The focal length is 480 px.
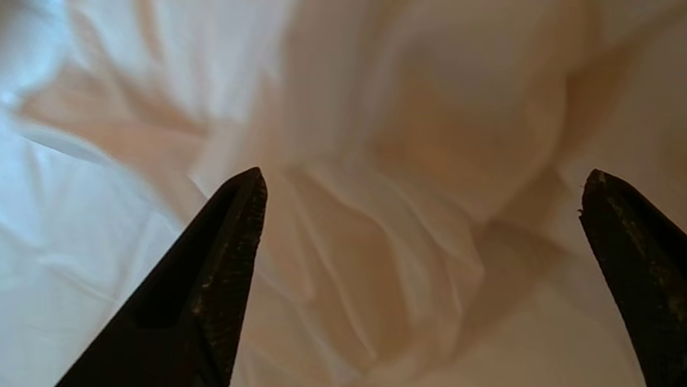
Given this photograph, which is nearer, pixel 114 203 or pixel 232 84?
pixel 232 84

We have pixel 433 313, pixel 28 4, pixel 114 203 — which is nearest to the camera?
pixel 433 313

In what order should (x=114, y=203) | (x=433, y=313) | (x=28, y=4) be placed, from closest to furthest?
(x=433, y=313) < (x=114, y=203) < (x=28, y=4)

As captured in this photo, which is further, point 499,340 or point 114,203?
point 114,203

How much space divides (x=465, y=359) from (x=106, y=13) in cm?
32.4

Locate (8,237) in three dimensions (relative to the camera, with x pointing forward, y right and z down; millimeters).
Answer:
(508, -331, 44)

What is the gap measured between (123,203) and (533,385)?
1.207 ft

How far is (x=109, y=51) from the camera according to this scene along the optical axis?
12.69 inches

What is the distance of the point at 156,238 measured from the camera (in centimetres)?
41.7

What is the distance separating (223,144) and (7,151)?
38.1 cm

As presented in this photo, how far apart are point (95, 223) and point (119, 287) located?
0.069 metres

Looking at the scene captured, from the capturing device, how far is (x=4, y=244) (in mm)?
509

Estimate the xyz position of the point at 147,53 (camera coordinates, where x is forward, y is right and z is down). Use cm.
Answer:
(30.8, -11.9, -8.6)

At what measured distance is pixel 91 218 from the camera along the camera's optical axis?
18.17 inches

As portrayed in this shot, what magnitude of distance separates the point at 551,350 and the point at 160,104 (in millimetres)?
285

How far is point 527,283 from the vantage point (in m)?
0.305

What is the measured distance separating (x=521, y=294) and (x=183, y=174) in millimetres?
224

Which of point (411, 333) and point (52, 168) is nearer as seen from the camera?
point (411, 333)

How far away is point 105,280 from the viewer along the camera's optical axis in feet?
1.446

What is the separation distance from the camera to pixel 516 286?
0.307 meters

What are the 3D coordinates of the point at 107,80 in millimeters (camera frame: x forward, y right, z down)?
(320, -148, -71)

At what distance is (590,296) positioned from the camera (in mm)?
289

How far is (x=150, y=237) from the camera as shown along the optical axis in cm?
42.4
